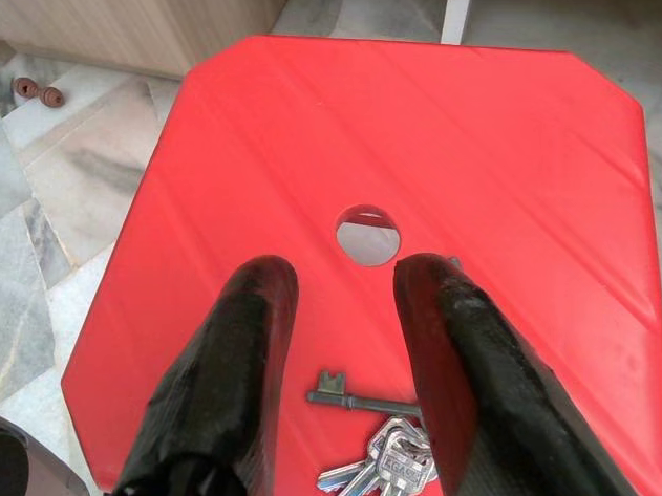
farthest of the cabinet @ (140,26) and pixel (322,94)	the cabinet @ (140,26)
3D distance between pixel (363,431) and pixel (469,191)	11.9 cm
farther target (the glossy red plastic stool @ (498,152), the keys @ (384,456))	the glossy red plastic stool
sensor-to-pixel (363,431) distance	16.8 cm
